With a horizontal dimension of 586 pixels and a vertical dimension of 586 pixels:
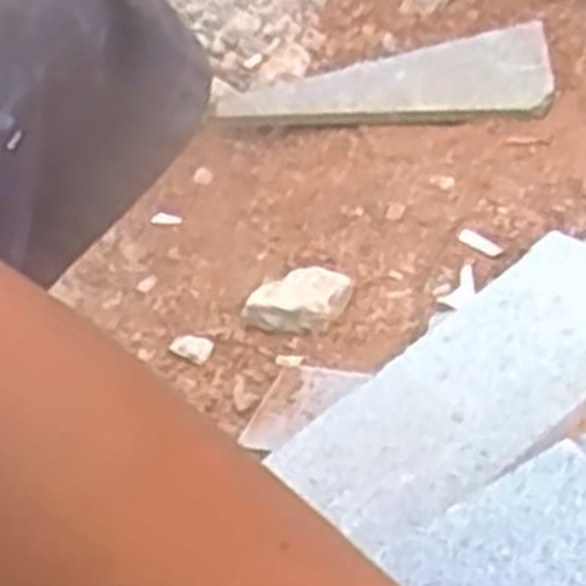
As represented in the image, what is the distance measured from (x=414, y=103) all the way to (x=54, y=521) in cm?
81.0

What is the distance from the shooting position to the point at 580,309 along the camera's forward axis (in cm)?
68.2

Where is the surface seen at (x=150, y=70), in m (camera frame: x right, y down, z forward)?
(-0.046, -0.072, 0.379)

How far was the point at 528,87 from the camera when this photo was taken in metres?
1.008

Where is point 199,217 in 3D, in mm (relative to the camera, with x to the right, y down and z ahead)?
(-75, -60, 924)

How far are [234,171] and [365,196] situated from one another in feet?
0.401

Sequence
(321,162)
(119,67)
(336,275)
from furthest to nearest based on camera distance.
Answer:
(321,162)
(336,275)
(119,67)

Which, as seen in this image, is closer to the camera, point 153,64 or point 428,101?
point 153,64

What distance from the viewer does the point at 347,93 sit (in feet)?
3.316

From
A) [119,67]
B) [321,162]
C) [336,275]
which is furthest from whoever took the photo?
[321,162]

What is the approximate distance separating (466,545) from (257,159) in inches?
21.33

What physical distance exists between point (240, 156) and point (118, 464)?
0.770m

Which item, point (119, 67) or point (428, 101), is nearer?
point (119, 67)

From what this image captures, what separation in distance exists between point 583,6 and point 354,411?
57.8 cm

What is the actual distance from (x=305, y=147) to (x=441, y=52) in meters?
0.165

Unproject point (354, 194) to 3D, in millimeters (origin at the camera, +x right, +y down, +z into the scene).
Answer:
(52, -80, 927)

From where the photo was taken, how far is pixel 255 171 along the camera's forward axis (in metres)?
0.968

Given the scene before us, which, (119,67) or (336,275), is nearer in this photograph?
(119,67)

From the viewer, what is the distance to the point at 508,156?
954 mm

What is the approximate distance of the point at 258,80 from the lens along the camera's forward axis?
106.1cm

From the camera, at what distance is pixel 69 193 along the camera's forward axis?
38.6 cm

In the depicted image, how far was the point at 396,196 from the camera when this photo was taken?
919 mm

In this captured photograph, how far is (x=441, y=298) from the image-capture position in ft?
2.729
